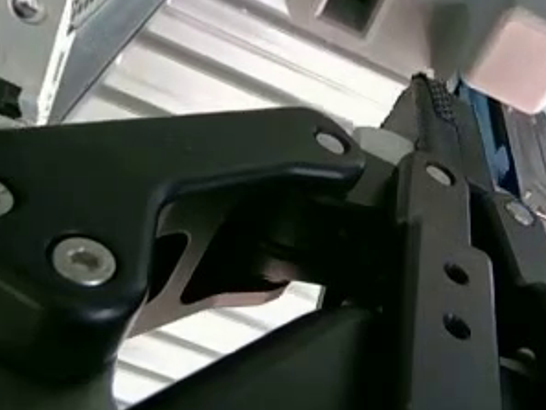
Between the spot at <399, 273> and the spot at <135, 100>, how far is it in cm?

33.3

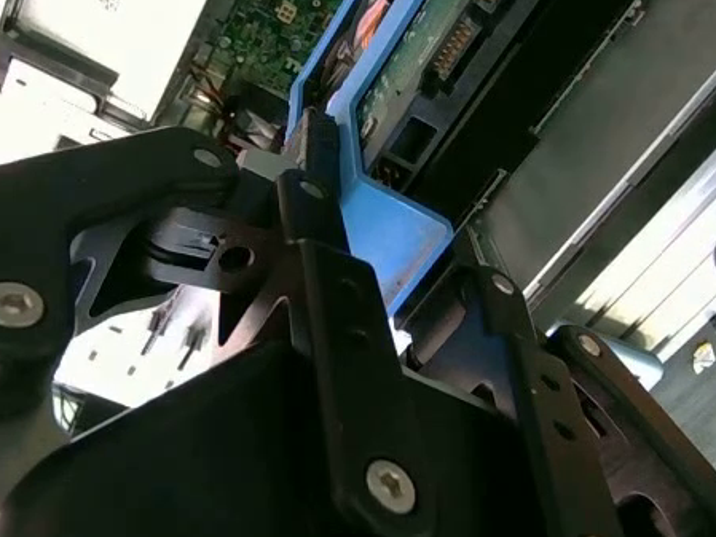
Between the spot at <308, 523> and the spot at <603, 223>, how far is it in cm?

32.0

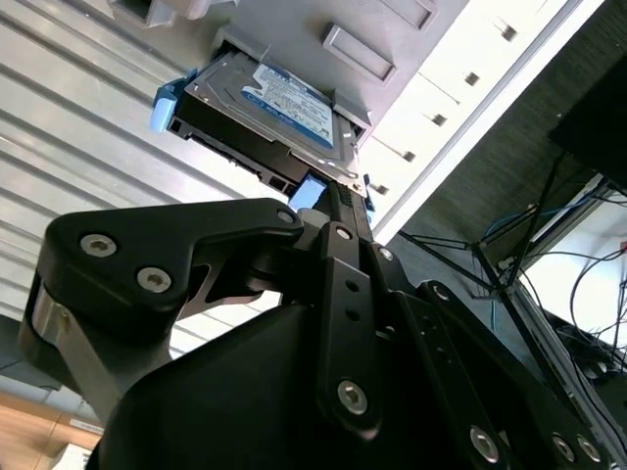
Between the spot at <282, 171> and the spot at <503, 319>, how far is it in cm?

159.6

